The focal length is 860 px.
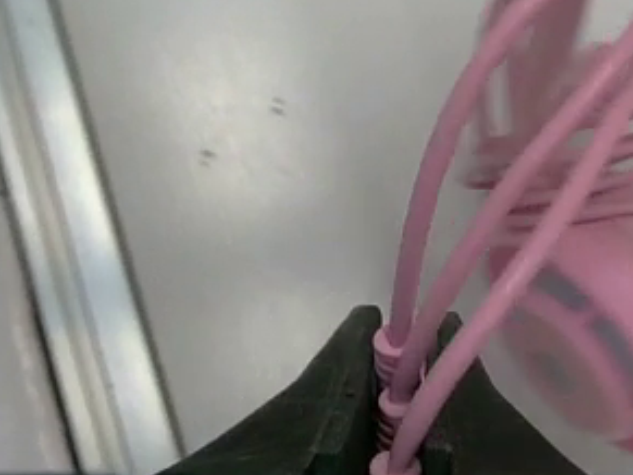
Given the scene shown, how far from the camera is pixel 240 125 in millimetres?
406

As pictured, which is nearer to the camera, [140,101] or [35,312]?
[35,312]

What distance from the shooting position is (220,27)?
417 mm

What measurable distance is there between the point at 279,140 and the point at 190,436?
0.14 metres

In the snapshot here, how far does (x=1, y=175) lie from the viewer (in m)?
0.39

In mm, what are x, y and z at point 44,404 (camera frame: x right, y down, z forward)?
(-108, 67, 365)

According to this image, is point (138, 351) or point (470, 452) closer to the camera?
point (470, 452)

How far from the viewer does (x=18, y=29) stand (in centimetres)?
40.7

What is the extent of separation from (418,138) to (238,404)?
15.0 cm

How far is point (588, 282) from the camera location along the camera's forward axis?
234 millimetres

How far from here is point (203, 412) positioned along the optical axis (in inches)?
14.70

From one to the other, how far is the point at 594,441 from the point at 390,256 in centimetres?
12.7

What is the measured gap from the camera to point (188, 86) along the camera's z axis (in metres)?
0.41

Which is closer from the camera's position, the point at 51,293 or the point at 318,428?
the point at 318,428

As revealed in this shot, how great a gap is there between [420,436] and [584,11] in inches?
14.91

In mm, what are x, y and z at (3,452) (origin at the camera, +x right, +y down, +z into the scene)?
(-122, 84, 358)

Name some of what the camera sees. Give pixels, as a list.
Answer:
- thin pink cable (425,249)

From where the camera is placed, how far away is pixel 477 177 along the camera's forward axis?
1.279 feet
